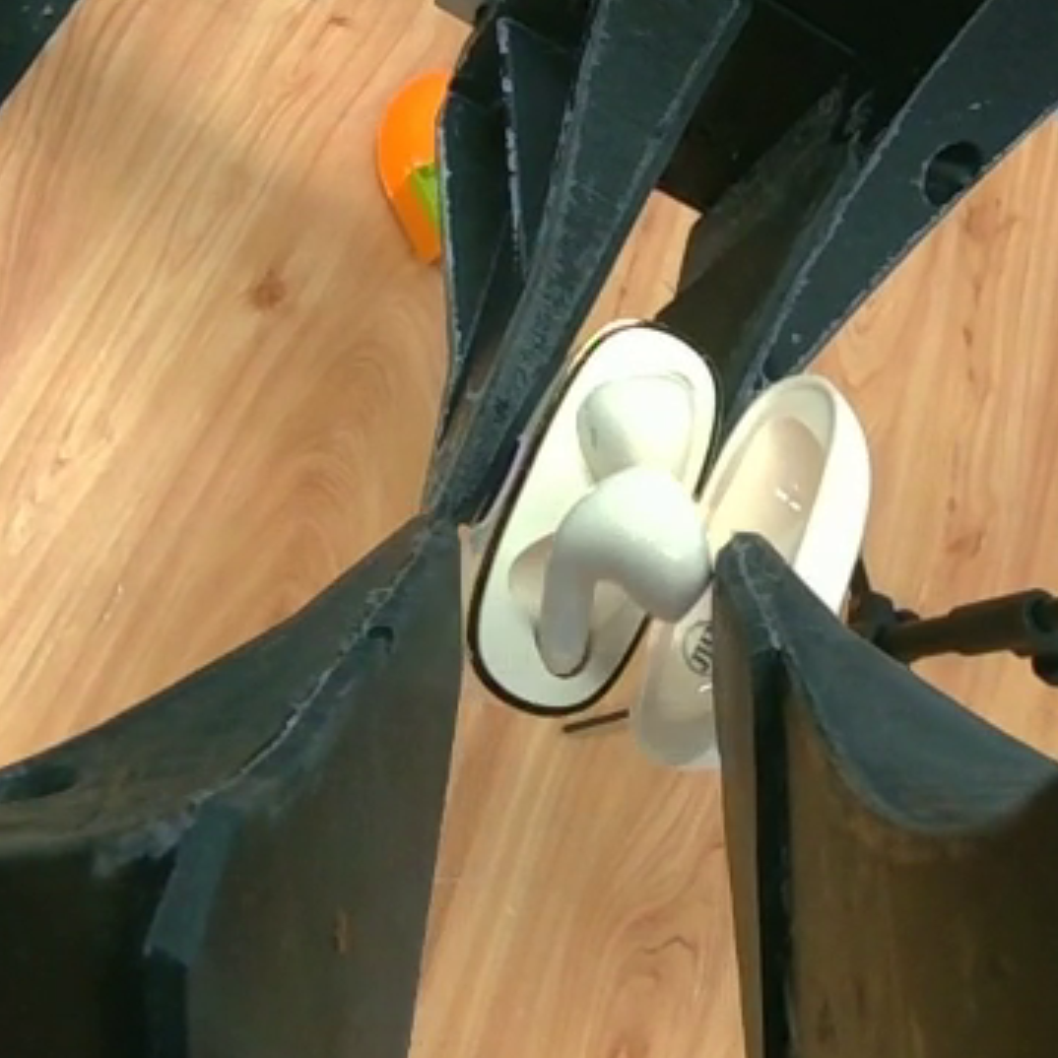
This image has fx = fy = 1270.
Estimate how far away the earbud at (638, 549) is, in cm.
15.5
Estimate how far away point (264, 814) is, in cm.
7.5
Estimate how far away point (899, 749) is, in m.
0.083
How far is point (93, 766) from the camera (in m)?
0.081
